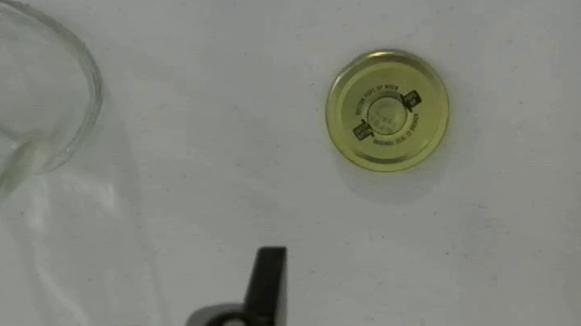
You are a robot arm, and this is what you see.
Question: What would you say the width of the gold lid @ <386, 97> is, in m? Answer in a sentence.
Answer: The true width of the gold lid @ <386, 97> is 0.06 meters.

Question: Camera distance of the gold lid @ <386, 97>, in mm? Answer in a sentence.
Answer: Measured from the camera, the gold lid @ <386, 97> is 308 millimeters away.

